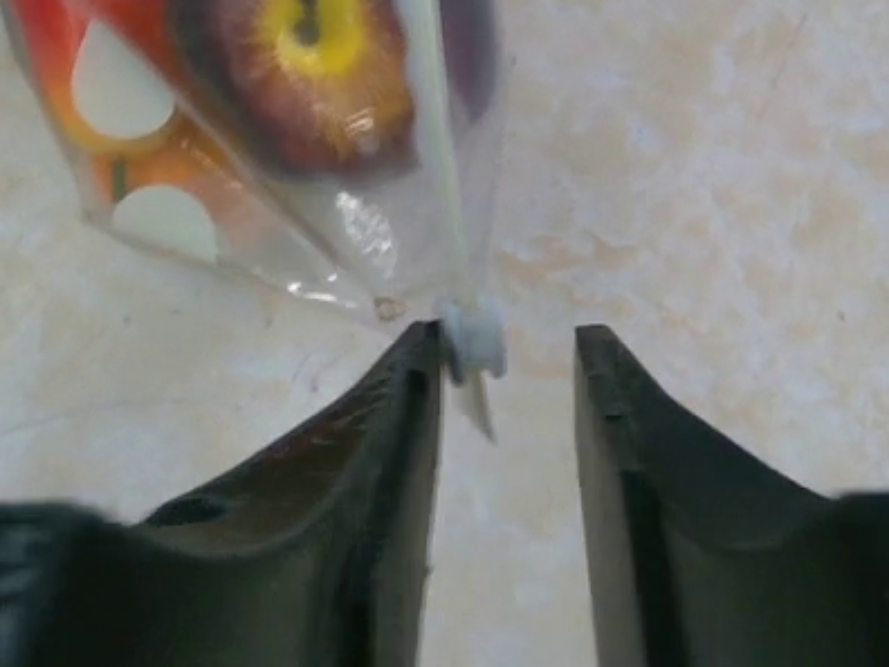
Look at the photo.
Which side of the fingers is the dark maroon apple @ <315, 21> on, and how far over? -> left: 3.7 cm
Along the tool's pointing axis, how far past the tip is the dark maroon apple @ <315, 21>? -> roughly 5.3 cm
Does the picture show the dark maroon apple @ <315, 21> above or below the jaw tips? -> above
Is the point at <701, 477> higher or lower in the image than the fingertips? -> lower
